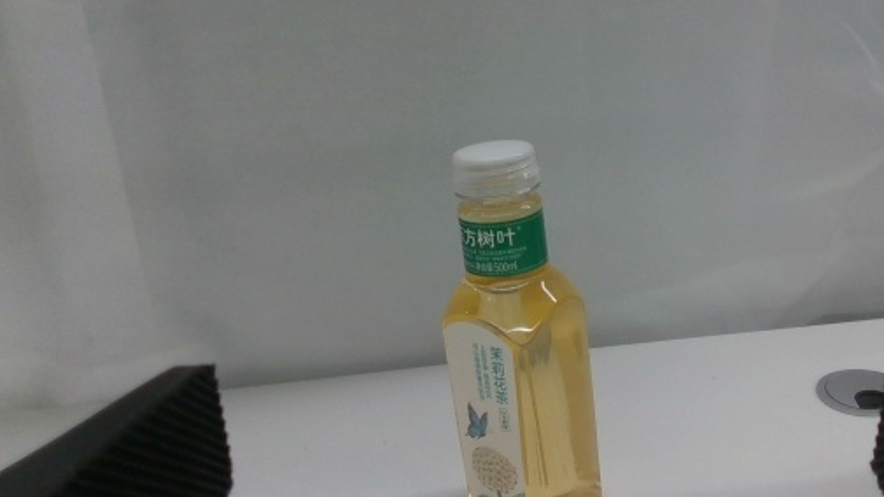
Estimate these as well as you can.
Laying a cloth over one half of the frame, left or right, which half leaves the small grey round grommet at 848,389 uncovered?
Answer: left
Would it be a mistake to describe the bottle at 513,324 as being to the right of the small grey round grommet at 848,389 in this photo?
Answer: yes
